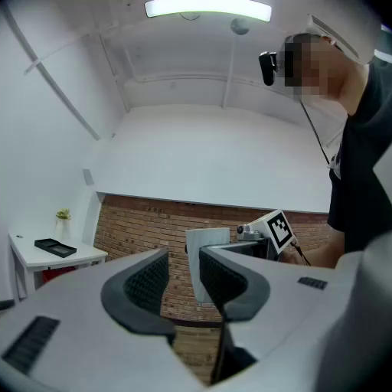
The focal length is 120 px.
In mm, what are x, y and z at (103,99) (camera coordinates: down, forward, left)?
(-1332, 1002, 1221)

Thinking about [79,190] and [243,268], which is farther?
[79,190]

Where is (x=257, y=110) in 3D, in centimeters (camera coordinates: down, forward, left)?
(-144.0, 160.8, -106.6)

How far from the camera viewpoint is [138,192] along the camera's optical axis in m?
1.167

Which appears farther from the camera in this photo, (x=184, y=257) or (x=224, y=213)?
(x=224, y=213)

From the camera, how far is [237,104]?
1.559m

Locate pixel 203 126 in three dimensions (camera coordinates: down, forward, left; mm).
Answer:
(-973, 1466, -116)

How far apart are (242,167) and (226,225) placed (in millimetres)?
677

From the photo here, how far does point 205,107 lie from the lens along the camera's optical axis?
5.268 feet

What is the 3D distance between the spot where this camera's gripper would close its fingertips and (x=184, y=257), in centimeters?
117.8

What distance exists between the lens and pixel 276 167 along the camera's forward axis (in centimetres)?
132.6

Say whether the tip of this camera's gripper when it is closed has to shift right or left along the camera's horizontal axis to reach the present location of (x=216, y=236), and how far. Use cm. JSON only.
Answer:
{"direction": "right", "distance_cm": 3.4}

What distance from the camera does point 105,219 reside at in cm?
119.6

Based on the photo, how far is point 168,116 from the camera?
151.4cm

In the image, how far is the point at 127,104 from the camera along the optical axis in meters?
1.467

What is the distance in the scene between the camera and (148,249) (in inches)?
44.53

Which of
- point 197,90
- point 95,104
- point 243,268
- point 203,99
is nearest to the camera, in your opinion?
point 243,268

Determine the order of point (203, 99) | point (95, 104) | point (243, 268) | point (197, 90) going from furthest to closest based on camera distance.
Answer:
point (203, 99) → point (197, 90) → point (95, 104) → point (243, 268)

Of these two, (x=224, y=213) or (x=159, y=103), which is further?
(x=159, y=103)

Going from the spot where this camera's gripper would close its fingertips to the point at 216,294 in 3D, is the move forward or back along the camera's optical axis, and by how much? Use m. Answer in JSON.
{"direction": "back", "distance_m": 0.025}

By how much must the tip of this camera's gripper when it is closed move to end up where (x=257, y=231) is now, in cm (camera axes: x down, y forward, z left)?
(1.2, 8.8, -11.8)

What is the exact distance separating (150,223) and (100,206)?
768 mm

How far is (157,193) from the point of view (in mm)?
1171

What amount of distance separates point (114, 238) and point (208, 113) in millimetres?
2188

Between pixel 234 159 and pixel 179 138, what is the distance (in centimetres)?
73.5

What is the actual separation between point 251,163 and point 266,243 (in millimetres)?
1350

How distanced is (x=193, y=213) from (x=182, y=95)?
1.804 metres
